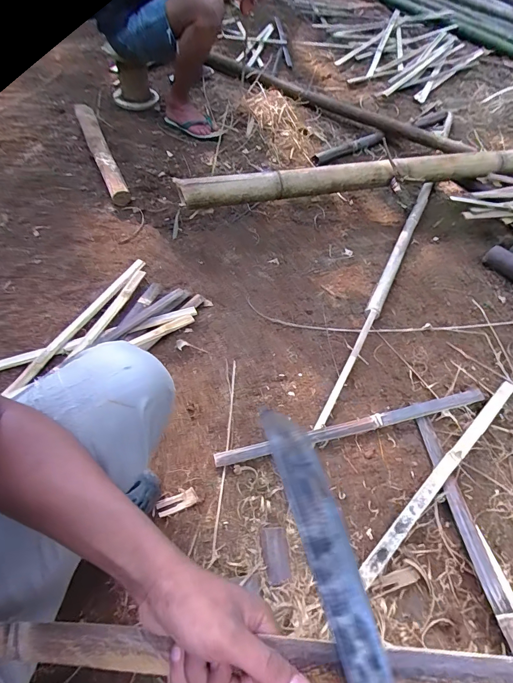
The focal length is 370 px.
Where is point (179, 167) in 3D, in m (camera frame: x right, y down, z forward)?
(-0.287, -0.644, 1.372)

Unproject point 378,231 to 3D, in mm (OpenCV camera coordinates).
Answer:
(429, -389, 1307)

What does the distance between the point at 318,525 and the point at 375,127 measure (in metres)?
1.78

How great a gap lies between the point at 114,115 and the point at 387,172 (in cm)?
113.3

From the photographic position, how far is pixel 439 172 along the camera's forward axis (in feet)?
4.22

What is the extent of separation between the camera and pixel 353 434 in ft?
2.70

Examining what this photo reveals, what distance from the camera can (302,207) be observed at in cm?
133.6

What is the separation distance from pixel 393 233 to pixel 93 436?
1.22 m

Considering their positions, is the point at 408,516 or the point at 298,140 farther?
the point at 298,140

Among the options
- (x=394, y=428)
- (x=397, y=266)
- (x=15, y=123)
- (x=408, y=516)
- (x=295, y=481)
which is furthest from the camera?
(x=15, y=123)

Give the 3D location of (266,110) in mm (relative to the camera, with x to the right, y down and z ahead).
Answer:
(45, -1014, 1624)

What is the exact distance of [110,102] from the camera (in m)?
1.55

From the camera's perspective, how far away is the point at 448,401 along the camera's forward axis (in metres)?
0.86

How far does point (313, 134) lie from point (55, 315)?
1.33 meters

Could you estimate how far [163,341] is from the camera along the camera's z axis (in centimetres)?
93.5

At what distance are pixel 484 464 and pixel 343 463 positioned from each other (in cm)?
30.9

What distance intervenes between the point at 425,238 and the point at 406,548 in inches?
38.59

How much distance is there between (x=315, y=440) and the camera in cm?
80.2

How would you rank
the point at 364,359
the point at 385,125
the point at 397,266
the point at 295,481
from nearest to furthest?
1. the point at 295,481
2. the point at 364,359
3. the point at 397,266
4. the point at 385,125

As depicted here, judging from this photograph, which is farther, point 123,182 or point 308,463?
point 123,182

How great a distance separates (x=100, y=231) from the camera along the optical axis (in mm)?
1149

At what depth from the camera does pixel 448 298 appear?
1.10m

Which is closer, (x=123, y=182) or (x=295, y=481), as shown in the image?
(x=295, y=481)
